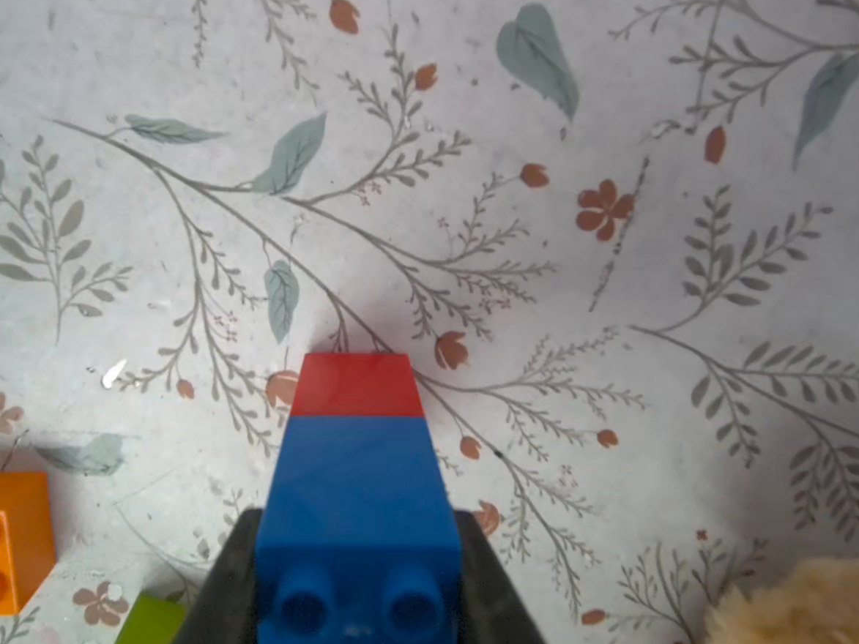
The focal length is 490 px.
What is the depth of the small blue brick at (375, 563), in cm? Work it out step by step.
True size ≈ 3.2 cm
Edge pixels: (255, 563), (460, 563)
Apparent size = 460 - 255 = 205 px
Distance from the camera = focal length · true size / apparent size = 490 · 3.2 / 205 = 7.6 cm
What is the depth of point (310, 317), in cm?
15.1
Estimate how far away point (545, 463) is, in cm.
16.0
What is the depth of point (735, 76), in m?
0.14
